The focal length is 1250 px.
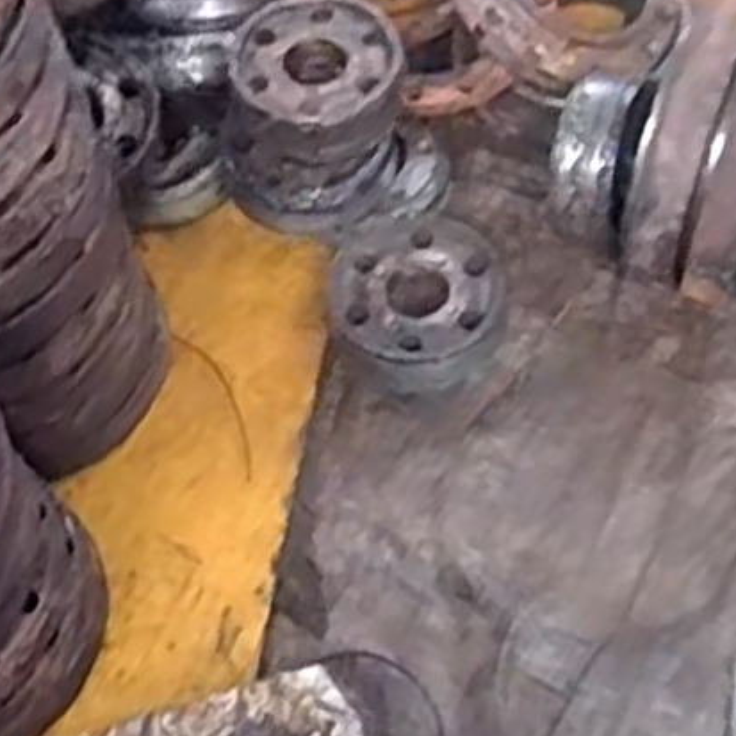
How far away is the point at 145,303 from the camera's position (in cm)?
83.3

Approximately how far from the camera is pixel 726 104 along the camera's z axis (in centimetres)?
76.8

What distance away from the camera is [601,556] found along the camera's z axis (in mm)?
802

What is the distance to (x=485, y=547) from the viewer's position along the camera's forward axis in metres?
0.807

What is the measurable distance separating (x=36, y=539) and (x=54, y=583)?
0.098 ft

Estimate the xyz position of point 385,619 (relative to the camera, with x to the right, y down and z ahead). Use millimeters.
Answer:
(11, 160, 791)

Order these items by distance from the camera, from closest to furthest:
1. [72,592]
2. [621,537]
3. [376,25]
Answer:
[72,592] → [621,537] → [376,25]

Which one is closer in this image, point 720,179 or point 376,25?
point 720,179

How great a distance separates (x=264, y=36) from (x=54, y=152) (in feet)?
0.900

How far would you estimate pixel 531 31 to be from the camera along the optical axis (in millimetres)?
905

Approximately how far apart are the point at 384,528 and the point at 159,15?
43.6 cm

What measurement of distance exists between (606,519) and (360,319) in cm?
21.3

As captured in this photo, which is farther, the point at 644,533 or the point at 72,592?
the point at 644,533

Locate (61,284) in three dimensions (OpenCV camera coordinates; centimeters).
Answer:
(-17.9, -4.9, 71.8)

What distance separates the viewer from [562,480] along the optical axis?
0.829 metres

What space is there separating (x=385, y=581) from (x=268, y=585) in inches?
2.99

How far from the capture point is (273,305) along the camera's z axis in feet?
3.011

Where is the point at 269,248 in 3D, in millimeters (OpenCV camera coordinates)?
(-75, -91, 949)

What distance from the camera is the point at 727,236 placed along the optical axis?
0.779m

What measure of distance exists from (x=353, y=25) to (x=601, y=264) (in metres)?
0.247

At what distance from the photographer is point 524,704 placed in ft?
2.432

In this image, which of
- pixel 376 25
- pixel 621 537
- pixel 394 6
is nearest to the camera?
pixel 621 537

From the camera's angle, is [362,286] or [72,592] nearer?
[72,592]
